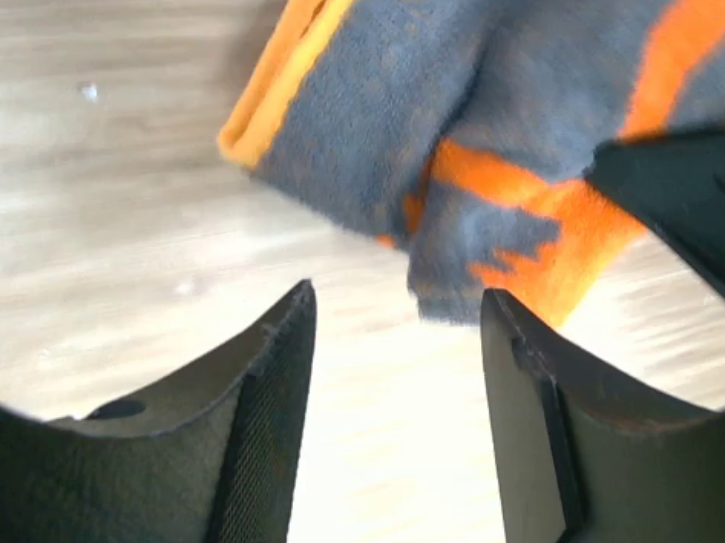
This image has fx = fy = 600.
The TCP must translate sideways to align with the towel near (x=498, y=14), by 2.6 centimeters to the right.
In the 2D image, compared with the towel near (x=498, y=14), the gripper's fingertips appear lower.
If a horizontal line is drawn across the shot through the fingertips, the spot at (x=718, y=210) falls above it.
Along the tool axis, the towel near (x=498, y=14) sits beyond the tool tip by 6.8 centimeters.
